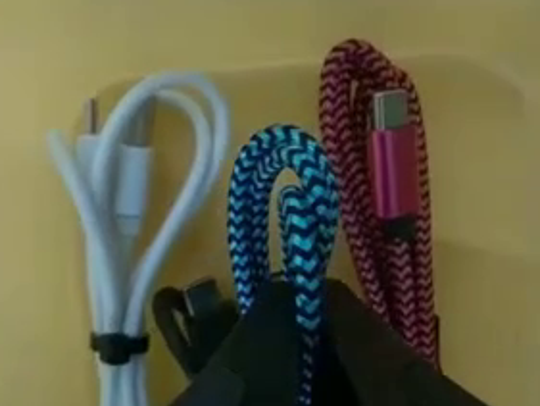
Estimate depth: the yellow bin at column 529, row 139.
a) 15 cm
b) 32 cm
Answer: a
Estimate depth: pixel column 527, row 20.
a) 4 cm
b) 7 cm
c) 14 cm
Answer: c
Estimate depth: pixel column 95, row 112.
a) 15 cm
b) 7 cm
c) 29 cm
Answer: a
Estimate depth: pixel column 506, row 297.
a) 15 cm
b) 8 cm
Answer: a
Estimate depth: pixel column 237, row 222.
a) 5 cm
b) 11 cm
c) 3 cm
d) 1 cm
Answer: b
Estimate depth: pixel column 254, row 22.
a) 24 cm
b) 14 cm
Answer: b
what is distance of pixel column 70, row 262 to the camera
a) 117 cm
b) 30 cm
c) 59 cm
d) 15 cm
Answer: d
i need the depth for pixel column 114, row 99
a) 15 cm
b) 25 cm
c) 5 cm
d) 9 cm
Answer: a
